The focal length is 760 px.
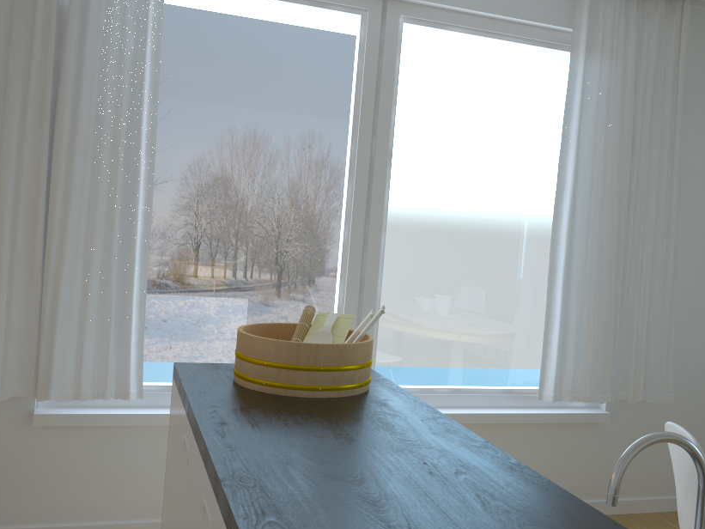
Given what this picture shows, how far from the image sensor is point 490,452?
5.15ft

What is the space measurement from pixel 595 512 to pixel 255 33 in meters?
2.68

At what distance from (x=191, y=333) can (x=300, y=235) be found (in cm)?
65

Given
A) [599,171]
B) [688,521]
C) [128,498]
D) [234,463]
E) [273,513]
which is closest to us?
[273,513]

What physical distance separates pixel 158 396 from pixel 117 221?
2.59ft

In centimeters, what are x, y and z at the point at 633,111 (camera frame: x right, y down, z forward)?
(141, -77, 376)

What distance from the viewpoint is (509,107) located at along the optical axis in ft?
12.3

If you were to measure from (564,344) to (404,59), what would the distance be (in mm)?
1603

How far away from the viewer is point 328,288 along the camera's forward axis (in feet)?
11.6

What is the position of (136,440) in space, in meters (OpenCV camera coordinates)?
(-0.91, 0.74, 3.25)

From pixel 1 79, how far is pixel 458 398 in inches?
96.7

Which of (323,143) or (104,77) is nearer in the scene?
(104,77)

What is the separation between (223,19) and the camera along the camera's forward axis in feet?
10.9

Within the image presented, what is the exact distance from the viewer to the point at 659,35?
12.5ft

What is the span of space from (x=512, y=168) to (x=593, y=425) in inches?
54.8

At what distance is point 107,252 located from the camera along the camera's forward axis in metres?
3.06

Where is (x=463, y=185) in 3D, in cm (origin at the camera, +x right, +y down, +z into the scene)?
(55, -39, 372)

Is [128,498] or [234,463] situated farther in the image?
[128,498]

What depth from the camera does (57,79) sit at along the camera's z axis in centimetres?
303

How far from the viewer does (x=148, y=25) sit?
3.07 m

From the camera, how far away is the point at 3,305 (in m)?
2.97

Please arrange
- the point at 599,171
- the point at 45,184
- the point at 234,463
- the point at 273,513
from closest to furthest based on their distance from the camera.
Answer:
the point at 273,513
the point at 234,463
the point at 45,184
the point at 599,171
